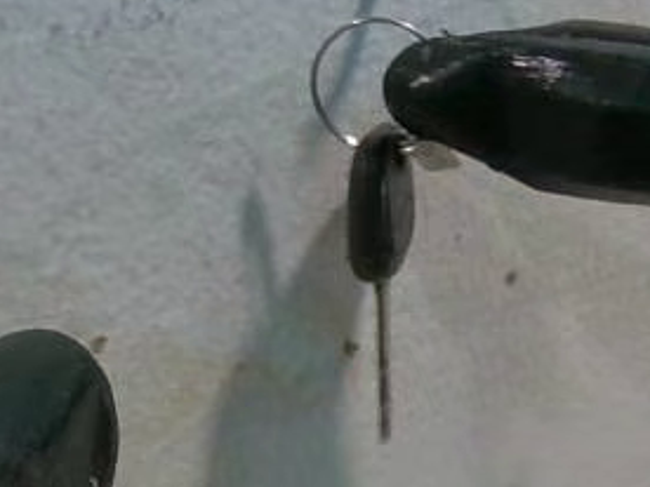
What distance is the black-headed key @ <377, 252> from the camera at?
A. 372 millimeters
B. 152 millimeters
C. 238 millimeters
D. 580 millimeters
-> C
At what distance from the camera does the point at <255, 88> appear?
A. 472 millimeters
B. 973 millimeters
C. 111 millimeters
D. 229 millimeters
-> D
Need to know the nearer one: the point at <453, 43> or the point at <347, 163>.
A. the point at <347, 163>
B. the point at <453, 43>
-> B
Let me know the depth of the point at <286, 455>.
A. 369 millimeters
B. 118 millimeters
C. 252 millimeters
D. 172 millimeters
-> C
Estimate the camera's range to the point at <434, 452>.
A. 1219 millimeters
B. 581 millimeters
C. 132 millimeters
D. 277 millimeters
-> D
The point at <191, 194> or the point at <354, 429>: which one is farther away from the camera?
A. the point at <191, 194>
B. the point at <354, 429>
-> B
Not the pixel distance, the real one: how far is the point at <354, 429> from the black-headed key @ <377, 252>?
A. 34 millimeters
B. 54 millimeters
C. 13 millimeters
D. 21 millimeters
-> B
